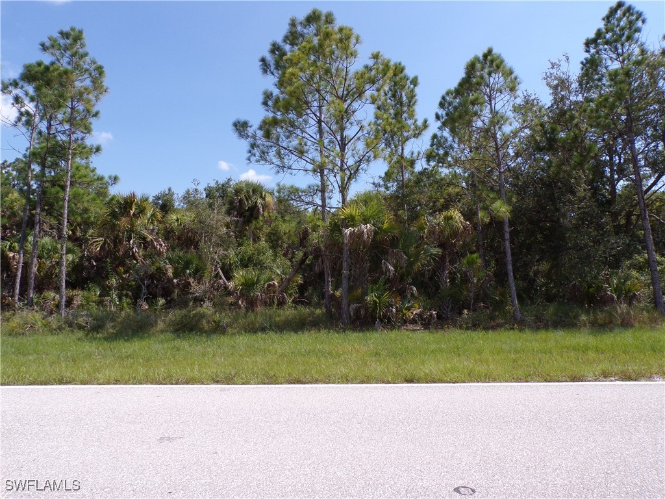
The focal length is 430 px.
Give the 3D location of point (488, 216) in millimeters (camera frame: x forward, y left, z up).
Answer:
(15250, -5498, 1159)

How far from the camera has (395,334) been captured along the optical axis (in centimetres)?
1200

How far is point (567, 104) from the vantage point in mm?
16562

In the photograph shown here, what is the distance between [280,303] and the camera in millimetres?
15773

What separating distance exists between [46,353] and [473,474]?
401 inches

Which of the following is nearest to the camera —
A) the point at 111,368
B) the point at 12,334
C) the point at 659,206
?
the point at 111,368

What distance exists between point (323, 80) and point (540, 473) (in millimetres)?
13448

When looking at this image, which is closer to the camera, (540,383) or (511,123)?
(540,383)

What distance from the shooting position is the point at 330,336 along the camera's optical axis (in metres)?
11.8

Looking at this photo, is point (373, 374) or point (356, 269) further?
point (356, 269)

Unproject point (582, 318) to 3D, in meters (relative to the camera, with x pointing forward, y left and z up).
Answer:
(13.02, -7.55, -2.07)

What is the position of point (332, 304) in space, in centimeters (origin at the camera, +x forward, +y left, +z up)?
(1531, -1, -195)

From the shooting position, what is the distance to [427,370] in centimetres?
741

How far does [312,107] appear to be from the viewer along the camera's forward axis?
14.8 metres

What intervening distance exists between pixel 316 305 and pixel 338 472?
13072 mm

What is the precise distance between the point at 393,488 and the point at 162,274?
15069 mm

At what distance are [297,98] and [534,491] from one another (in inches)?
516

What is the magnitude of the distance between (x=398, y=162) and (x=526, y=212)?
17.2 ft

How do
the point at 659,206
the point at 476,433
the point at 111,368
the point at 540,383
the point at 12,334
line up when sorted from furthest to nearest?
the point at 659,206
the point at 12,334
the point at 111,368
the point at 540,383
the point at 476,433

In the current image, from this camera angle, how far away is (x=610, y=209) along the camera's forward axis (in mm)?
15469

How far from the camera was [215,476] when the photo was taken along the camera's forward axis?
3570 millimetres

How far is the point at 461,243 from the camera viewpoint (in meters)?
14.7

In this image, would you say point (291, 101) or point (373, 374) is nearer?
point (373, 374)
